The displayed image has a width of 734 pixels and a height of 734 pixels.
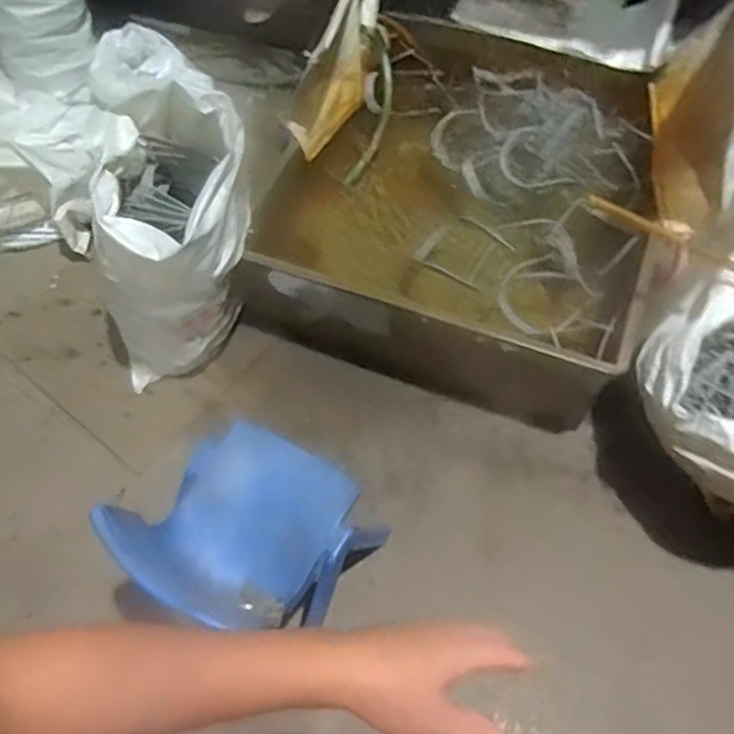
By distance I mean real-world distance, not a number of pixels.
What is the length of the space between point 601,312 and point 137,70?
1.424 metres

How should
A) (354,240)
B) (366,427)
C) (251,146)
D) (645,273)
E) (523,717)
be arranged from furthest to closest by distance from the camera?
(251,146) → (354,240) → (366,427) → (645,273) → (523,717)

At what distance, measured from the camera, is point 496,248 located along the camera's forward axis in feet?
4.873

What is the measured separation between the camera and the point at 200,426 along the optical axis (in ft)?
5.037

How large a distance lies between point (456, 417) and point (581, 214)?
53.3cm

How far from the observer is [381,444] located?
4.804 ft

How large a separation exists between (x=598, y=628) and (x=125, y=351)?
1.150 metres

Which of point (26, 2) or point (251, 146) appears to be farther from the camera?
point (251, 146)

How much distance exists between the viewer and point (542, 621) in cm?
126.0

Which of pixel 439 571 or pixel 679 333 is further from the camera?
pixel 439 571

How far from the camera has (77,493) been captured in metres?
1.415

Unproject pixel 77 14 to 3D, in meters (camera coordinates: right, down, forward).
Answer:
(-0.792, -0.964, 1.768)

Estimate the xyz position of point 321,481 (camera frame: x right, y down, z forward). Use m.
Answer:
(-0.081, 0.198, 1.158)

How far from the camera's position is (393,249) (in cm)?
162.4

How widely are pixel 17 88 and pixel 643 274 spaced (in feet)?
5.537

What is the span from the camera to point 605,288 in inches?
55.97

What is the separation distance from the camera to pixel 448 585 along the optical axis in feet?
4.367

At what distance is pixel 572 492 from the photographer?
4.377 ft

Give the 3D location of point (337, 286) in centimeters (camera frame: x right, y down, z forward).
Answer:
(-6.3, -16.8, 139.5)

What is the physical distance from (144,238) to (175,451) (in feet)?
1.882

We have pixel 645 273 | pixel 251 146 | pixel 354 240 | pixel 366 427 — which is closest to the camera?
pixel 645 273

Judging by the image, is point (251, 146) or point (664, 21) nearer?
point (664, 21)

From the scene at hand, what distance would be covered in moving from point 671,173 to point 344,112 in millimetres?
745
